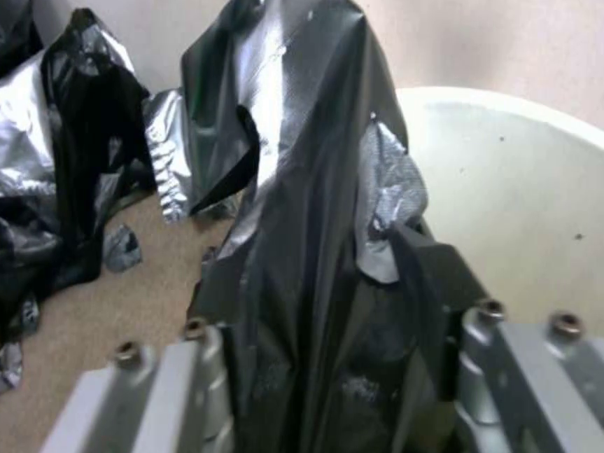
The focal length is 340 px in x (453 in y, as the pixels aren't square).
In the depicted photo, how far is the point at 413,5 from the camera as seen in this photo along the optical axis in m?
0.40

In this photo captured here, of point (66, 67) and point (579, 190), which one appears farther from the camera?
point (66, 67)

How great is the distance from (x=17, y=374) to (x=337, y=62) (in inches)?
18.72

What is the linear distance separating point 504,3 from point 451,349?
39.8 cm

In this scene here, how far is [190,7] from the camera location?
1.614ft

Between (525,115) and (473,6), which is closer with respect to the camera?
(525,115)

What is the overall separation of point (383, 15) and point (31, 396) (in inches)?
21.35

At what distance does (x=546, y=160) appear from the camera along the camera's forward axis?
9.40 inches

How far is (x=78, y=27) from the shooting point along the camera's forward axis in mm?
402

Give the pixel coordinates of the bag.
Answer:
[302, 231]

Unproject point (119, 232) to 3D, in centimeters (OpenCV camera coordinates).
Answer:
(-28.0, 0.6, 51.9)

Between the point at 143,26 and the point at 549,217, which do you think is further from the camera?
the point at 143,26

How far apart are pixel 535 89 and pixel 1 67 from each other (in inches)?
26.40

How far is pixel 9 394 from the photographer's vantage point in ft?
1.29

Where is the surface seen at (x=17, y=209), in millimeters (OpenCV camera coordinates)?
(-337, -15, 400)

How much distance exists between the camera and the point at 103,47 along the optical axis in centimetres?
41.7

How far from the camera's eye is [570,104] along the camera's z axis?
0.40 meters

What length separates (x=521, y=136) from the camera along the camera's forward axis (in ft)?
0.79
